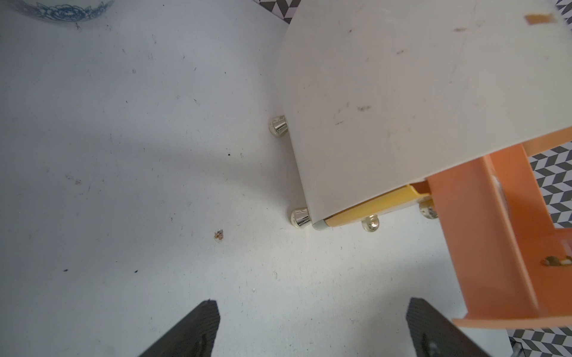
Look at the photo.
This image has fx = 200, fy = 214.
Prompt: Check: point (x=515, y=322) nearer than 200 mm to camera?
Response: yes

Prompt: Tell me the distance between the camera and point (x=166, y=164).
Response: 204 mm or so.

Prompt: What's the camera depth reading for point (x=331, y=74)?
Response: Looks like 154 mm.

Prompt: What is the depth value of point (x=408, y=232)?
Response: Around 423 mm.

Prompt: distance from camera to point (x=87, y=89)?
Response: The camera is 185 mm from point (x=87, y=89).

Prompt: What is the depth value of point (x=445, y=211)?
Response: Close to 120 mm.

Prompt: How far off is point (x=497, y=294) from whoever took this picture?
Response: 105 mm from the camera.

